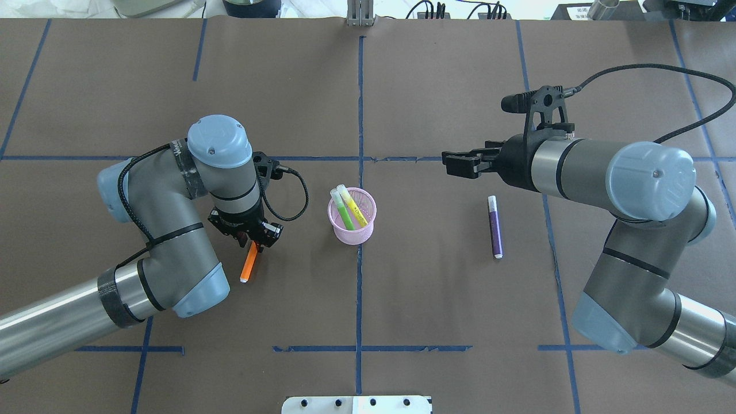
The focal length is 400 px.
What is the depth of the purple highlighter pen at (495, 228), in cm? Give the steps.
Endpoints: (492, 196), (498, 259)
Physical size ≈ 13.5 cm
Size in pixels = √((498 − 492)² + (259 − 196)²) = 63 px
Distance from the camera = focal length × physical size ÷ size in pixels = 400 × 13.5 ÷ 63 = 85.7 cm
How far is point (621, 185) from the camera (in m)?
0.40
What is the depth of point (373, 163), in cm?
89.5
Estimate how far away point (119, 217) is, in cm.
50.9
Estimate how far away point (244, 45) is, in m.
1.01
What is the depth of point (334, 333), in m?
0.77
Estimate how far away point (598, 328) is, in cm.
47.2
